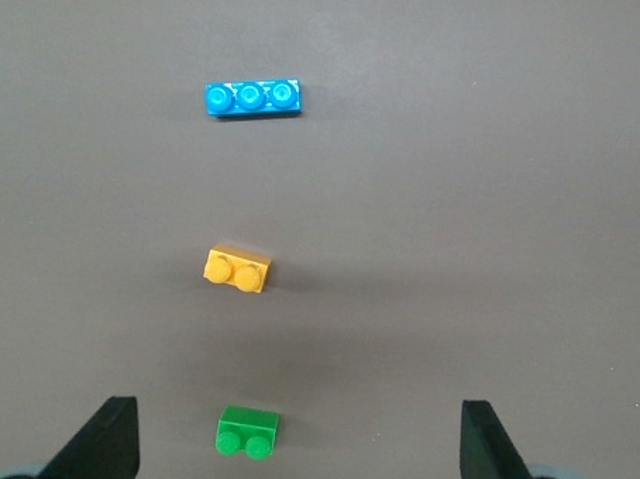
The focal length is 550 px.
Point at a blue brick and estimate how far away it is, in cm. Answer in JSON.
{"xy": [234, 99], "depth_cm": 54.1}
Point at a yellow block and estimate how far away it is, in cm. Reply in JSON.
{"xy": [230, 265], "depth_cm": 56.2}
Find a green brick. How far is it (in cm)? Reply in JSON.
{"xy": [245, 430], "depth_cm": 58.5}
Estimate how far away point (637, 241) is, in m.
0.61
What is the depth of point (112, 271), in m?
0.61
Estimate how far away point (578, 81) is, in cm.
59.1
